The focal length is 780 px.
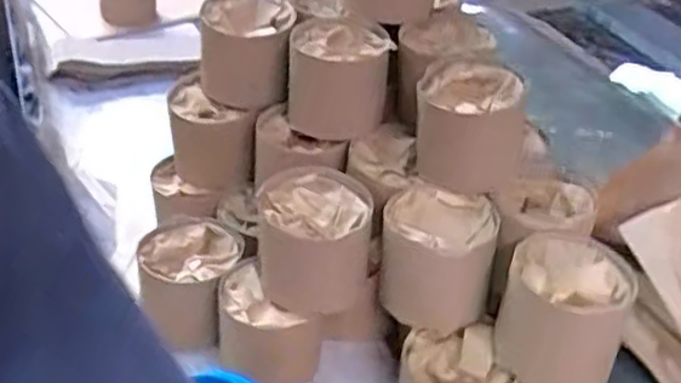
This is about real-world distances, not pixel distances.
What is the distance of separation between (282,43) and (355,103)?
0.288ft

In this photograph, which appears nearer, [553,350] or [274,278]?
[553,350]

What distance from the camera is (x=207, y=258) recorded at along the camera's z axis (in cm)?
69.8

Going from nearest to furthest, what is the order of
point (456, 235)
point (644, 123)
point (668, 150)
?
point (456, 235) < point (668, 150) < point (644, 123)

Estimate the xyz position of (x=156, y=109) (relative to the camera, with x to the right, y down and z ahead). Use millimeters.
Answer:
(-259, -115, 1092)

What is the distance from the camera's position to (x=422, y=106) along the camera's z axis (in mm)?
639

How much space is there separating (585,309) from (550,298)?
0.025 m

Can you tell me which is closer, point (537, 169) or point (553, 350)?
point (553, 350)

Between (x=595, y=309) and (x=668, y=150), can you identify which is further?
(x=668, y=150)

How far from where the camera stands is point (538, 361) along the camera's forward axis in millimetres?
574

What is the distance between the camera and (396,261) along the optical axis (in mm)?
624

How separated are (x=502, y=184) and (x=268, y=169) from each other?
20.6 centimetres

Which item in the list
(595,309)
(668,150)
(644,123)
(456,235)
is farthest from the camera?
(644,123)

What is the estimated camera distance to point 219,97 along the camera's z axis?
2.496 feet

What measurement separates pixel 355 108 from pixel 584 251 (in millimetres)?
245

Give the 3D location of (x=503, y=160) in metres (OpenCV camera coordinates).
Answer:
(0.138, -0.026, 0.656)

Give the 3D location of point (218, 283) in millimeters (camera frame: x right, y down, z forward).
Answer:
(-106, 80, 674)

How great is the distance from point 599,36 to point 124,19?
78.4 cm

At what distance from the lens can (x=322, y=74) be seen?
69.3cm

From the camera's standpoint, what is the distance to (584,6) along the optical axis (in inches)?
52.68

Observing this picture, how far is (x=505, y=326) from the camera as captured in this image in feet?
1.949

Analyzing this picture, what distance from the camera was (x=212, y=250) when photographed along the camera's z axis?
0.715 meters

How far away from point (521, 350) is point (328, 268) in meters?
0.158
